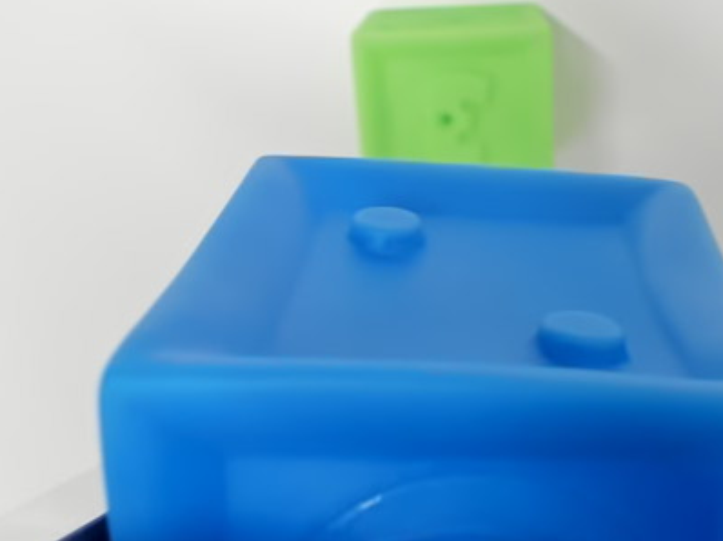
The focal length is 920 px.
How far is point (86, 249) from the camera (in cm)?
31.8
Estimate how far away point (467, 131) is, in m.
0.259
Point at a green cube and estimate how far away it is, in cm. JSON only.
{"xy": [451, 84], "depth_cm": 25.4}
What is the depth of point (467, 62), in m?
0.252
